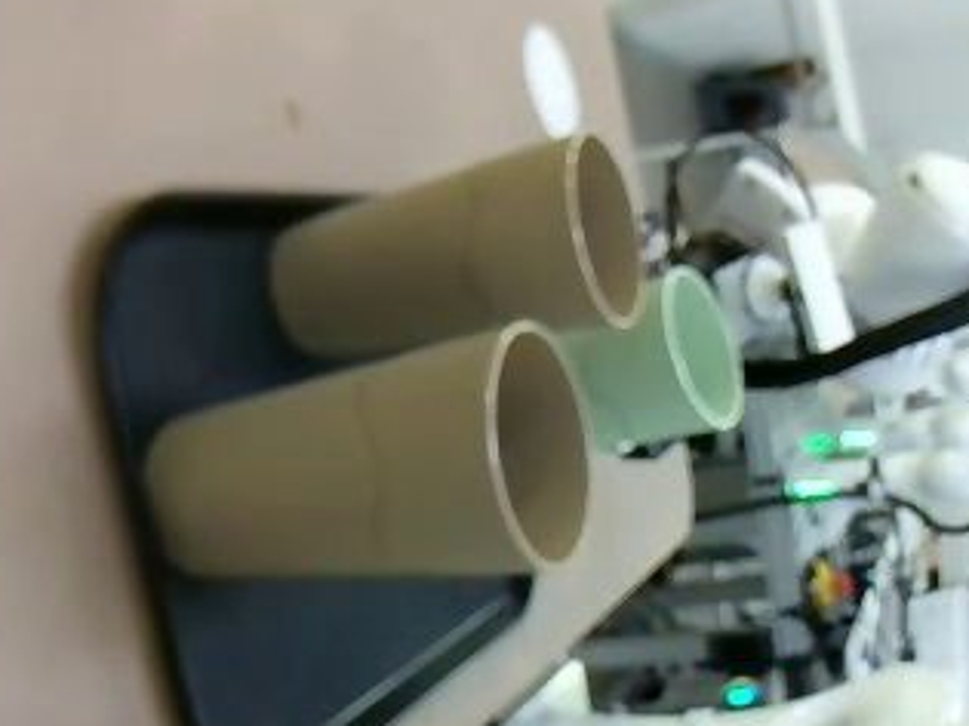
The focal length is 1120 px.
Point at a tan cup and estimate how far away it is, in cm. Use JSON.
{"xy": [509, 238], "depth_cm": 44.0}
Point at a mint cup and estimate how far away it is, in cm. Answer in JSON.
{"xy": [659, 376], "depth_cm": 56.1}
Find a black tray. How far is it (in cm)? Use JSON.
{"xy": [290, 669], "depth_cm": 49.5}
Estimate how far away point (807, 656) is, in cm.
228.4
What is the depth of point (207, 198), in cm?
45.5
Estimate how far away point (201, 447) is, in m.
0.41
